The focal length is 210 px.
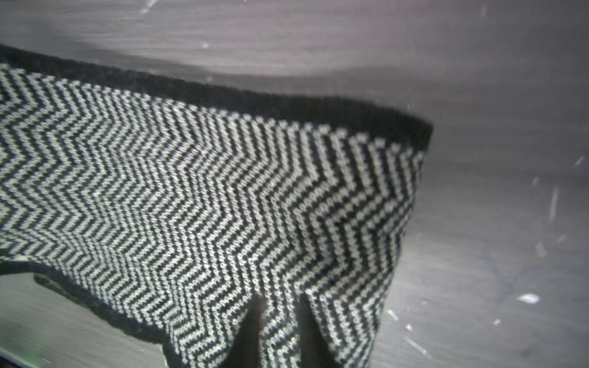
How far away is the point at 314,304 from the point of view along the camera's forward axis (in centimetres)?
13.1

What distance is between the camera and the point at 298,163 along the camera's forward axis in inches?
4.97

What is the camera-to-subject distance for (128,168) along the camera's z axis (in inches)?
6.37

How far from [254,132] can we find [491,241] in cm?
16.1

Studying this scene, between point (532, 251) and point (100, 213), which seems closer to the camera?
point (532, 251)

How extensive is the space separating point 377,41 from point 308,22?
0.156 feet

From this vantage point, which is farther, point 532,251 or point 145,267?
point 145,267

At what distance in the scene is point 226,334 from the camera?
5.98 inches

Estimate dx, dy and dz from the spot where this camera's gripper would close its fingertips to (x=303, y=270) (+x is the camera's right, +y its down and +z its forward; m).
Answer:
(0.009, 0.002, 0.039)

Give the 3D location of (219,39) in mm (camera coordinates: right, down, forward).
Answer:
(-52, -102, 156)

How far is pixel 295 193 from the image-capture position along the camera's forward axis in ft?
0.427

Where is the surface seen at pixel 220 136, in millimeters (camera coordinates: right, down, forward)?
(-45, -30, 137)

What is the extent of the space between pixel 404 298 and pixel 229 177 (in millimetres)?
145

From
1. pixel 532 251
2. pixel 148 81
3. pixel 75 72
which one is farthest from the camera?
pixel 75 72

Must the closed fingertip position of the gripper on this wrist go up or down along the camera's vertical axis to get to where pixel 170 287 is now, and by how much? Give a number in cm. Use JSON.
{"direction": "down", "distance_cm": 2.6}

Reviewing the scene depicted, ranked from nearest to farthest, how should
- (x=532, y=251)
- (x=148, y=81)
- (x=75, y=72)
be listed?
(x=532, y=251), (x=148, y=81), (x=75, y=72)

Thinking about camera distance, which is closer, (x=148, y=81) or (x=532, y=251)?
(x=532, y=251)

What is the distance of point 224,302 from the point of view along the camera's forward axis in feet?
0.494

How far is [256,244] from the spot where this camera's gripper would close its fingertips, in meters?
0.052

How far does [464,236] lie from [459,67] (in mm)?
97

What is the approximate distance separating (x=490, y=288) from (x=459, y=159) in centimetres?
7.9

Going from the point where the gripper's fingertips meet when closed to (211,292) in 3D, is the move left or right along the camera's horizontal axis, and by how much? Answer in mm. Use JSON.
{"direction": "left", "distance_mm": 57}

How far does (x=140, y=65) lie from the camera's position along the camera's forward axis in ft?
0.576

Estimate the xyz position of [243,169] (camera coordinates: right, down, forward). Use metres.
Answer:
(-0.029, -0.009, 0.137)

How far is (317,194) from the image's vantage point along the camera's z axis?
127mm

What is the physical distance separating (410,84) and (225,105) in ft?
0.391

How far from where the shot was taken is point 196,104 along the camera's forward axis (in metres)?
0.140
